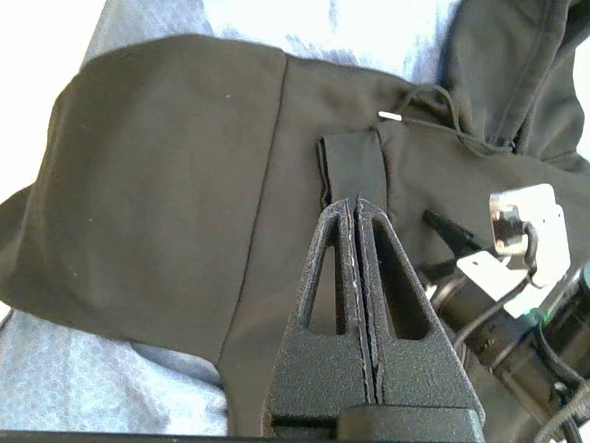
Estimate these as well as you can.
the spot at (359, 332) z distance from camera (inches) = 3.2
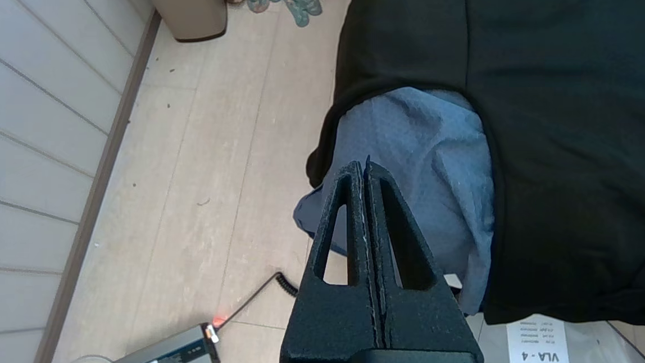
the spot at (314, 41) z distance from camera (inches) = 44.3
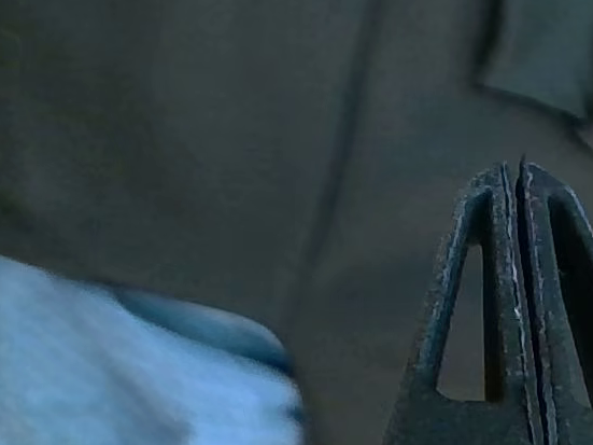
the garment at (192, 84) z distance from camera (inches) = 9.4
